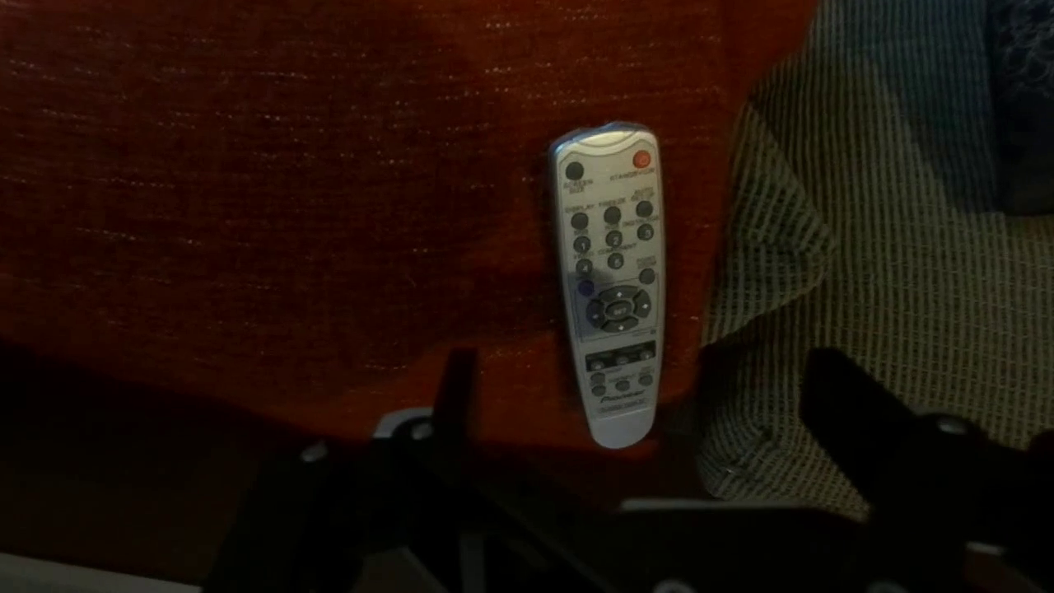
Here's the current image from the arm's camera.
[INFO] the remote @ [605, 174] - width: 4.6 centimetres
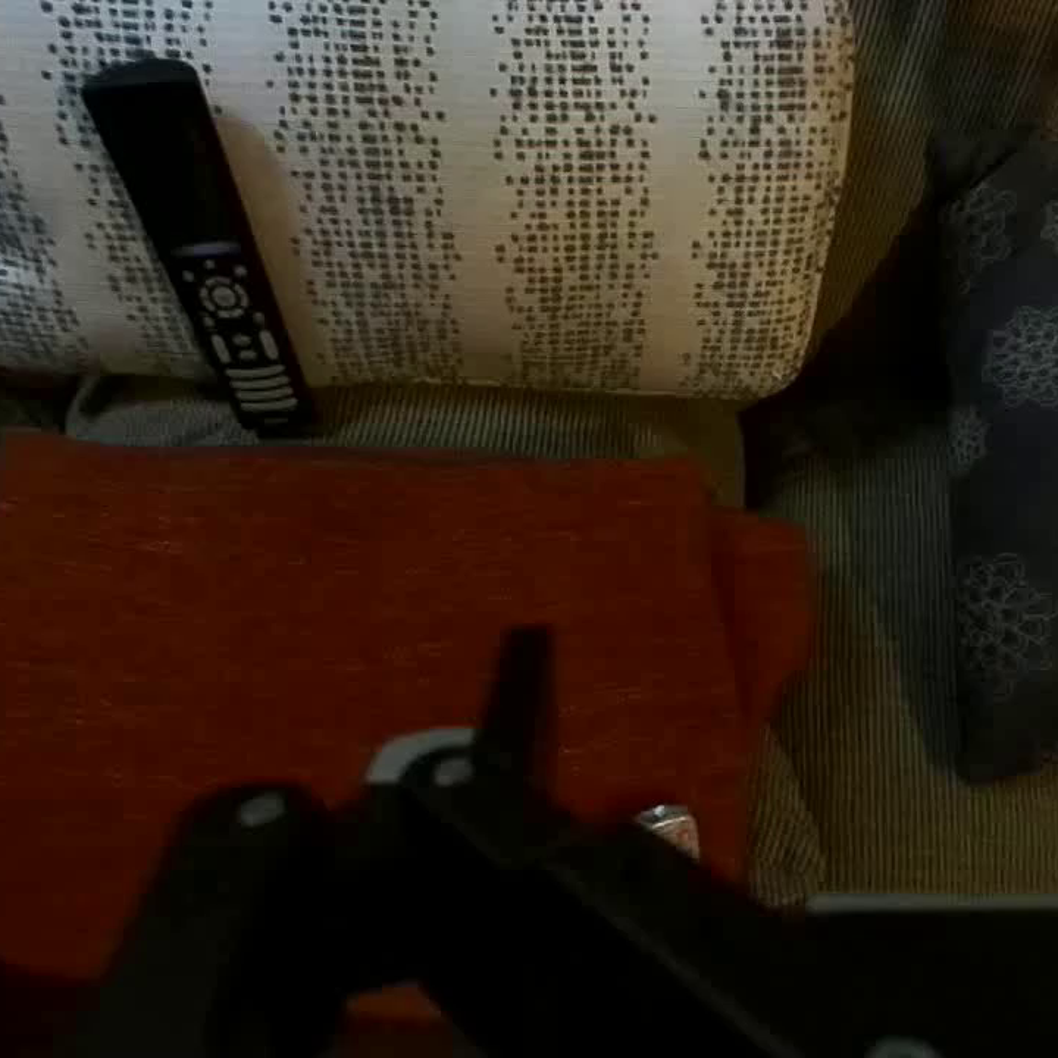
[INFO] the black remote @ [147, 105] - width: 5.5 centimetres
